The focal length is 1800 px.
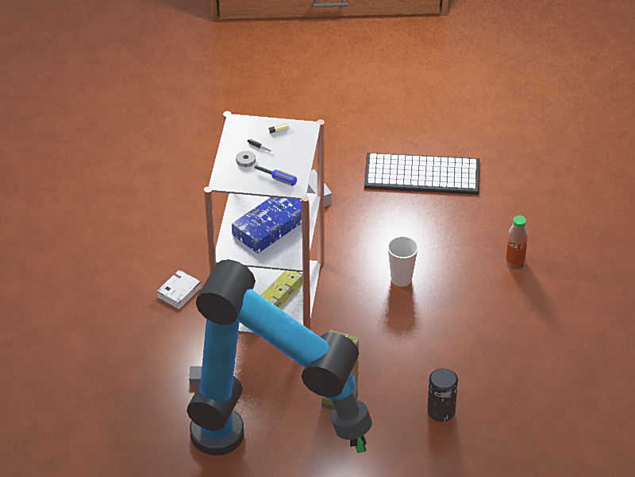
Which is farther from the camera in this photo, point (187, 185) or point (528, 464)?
point (187, 185)

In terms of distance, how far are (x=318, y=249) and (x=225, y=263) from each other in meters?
0.740

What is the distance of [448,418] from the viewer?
13.760 ft

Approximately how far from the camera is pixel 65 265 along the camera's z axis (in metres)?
4.560

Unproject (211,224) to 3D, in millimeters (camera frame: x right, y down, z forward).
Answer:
(-244, -32, 4133)

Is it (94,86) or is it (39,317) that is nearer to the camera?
(39,317)

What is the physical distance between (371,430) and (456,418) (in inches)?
7.97

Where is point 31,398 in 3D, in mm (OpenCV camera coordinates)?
(-677, 378, 4255)

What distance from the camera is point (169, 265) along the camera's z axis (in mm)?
4561

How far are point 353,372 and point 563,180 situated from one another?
968 mm

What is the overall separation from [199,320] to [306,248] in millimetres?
426

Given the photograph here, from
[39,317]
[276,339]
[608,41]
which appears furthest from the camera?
[608,41]

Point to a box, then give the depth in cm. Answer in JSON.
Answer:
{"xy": [178, 289], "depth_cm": 446.6}

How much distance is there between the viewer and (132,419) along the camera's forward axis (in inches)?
165.76

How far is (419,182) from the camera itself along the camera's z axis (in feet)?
15.573

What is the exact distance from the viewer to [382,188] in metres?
4.745

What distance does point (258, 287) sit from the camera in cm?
449.7

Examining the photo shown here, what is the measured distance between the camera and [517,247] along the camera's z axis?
14.736 feet
